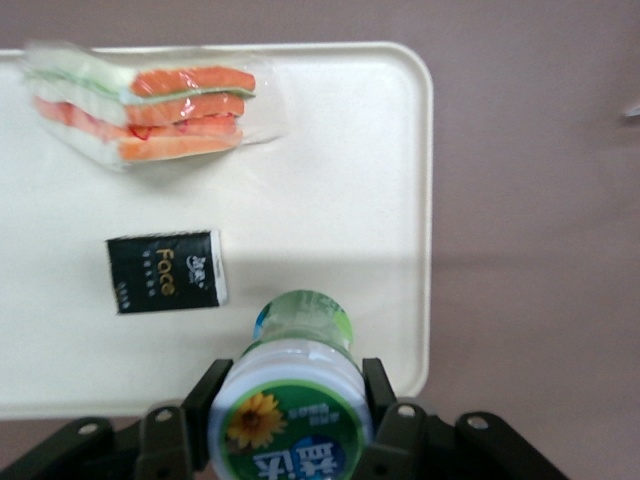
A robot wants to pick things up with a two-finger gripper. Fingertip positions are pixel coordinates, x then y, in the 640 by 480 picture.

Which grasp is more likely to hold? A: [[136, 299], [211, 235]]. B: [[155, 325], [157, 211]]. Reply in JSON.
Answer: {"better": "B", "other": "too_narrow"}

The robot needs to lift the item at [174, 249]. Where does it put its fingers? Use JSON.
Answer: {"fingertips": [[166, 216], [179, 317]]}

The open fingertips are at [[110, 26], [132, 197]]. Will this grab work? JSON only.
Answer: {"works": true}

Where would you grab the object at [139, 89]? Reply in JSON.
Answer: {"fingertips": [[106, 33], [113, 184]]}

